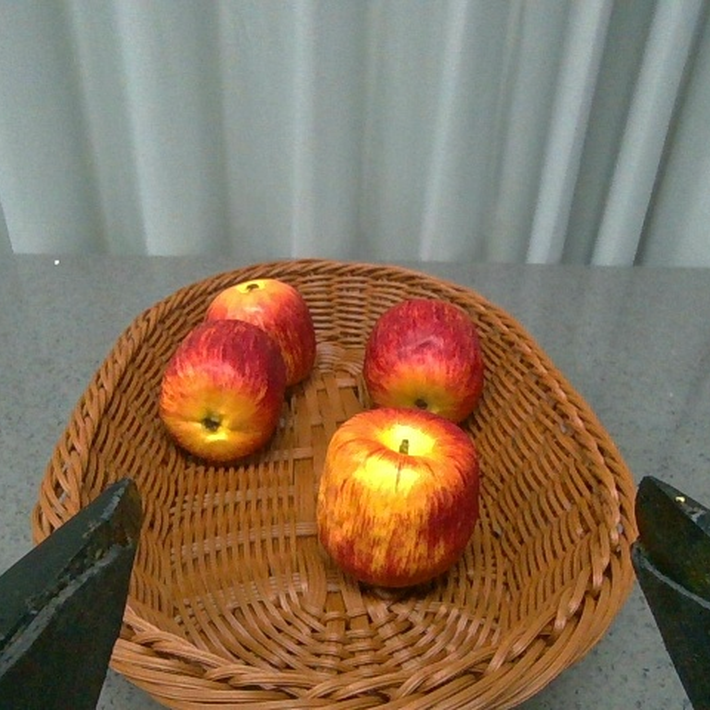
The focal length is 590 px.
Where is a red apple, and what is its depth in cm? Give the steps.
Location: (422, 348)
Endpoints: (366, 343), (482, 368)
Apparent span = √((482 − 366)² + (368 − 343)²) = 119 px
Physical span ≈ 6.6 cm
Distance from the camera = focal length × physical span ÷ apparent span = 590 × 6.6 ÷ 119 = 32.7 cm
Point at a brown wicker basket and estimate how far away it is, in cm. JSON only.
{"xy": [241, 614], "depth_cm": 24.2}
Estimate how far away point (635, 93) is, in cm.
57.4
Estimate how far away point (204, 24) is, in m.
0.565
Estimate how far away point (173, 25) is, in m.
0.552
